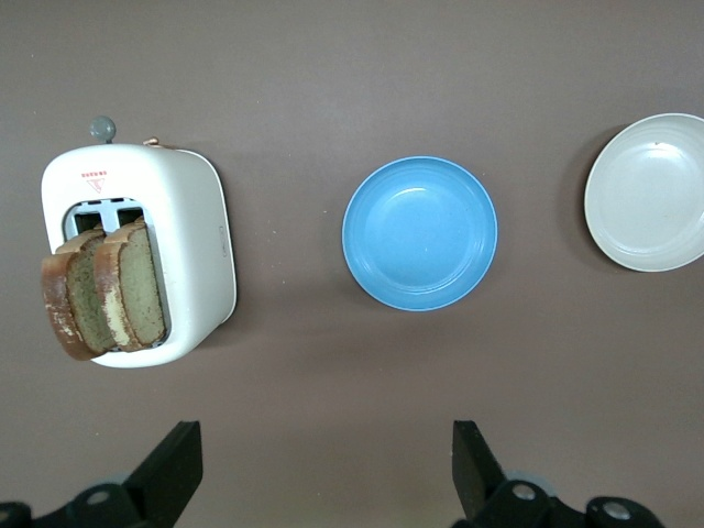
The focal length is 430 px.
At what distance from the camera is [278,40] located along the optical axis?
0.520m

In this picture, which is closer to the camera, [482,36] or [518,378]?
[482,36]

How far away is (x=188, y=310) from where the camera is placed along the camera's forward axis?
43.0cm

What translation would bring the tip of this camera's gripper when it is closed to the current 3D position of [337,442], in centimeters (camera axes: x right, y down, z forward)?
(-1.7, 19.5, 46.5)

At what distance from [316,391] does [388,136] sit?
36.5cm

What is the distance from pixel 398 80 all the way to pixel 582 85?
23.2cm

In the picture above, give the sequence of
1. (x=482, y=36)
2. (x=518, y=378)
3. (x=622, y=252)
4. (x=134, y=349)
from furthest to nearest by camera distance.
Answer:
(x=518, y=378) → (x=622, y=252) → (x=482, y=36) → (x=134, y=349)

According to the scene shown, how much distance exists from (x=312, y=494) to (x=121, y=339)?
0.420 metres

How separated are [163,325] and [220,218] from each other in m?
0.161

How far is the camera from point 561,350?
0.602 meters

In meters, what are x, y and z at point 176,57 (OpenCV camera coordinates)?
(-0.222, -0.262, 0.524)

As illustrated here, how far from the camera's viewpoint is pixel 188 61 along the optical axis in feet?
1.721

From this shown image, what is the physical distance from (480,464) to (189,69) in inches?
22.15

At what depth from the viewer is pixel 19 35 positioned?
1.701 ft

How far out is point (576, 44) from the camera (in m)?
0.522

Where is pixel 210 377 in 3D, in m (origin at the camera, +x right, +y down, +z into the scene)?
(-0.208, 0.156, 0.609)

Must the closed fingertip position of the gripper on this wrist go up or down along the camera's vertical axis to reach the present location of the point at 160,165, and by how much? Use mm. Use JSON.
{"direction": "up", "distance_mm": 162}

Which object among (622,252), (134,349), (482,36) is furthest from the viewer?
(622,252)

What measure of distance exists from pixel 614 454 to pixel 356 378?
0.406 m

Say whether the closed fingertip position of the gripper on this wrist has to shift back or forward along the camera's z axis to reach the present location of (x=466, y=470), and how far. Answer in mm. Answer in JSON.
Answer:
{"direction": "back", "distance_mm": 35}

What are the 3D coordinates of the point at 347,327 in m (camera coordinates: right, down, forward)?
(-0.012, 0.081, 0.594)

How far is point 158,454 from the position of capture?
0.410 ft

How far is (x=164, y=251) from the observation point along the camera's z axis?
41.1cm

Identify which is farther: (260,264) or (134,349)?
(260,264)

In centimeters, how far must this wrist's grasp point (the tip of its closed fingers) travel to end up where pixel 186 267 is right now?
31.1

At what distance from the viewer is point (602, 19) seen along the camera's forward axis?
51.7 cm

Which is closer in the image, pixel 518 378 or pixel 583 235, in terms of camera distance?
pixel 583 235
